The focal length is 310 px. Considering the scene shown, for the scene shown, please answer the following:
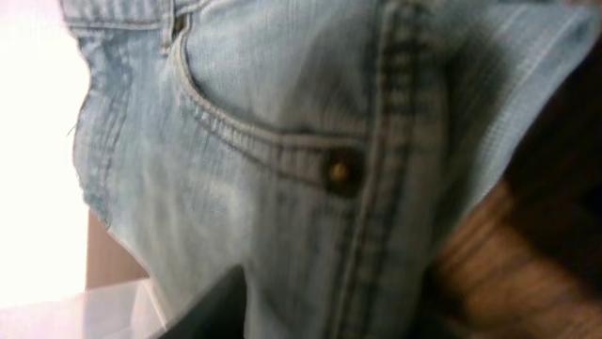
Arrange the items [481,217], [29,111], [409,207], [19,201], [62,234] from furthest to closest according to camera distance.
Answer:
1. [62,234]
2. [19,201]
3. [29,111]
4. [481,217]
5. [409,207]

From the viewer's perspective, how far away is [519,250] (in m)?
0.071

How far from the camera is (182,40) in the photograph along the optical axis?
0.396 feet

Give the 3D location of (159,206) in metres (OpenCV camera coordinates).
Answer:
(-0.067, 0.018, 0.146)

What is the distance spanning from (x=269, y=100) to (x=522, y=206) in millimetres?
68

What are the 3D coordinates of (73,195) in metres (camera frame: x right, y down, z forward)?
(-0.307, 0.037, 0.413)

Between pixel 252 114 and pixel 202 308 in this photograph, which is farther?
pixel 252 114

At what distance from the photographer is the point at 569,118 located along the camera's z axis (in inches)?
2.43

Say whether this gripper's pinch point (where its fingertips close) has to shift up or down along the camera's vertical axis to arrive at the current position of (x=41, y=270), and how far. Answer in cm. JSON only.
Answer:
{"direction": "down", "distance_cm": 11.7}

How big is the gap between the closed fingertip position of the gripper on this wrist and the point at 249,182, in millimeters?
34

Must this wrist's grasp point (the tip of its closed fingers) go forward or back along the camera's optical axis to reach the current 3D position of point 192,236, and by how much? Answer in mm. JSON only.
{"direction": "forward", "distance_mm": 30}

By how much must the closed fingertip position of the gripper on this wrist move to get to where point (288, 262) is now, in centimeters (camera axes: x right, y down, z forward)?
(-0.2, -1.1, -1.8)

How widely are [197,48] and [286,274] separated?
88mm

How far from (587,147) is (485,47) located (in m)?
0.032

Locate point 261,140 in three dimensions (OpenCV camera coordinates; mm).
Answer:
(-10, -8, 88)

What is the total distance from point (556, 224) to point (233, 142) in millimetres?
89

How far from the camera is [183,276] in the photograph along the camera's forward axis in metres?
0.134

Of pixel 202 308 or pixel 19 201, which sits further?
pixel 19 201

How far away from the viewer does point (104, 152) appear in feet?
0.579

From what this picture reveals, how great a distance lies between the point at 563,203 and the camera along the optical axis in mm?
65

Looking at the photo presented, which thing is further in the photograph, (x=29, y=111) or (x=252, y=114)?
(x=29, y=111)

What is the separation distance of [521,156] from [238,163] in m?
0.077

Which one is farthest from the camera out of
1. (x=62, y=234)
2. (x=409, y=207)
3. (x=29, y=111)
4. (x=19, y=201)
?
(x=62, y=234)

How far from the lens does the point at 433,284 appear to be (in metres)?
0.085

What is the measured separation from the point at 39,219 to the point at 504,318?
51.9cm

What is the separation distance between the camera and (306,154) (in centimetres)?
6.7

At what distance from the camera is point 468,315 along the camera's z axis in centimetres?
8.0
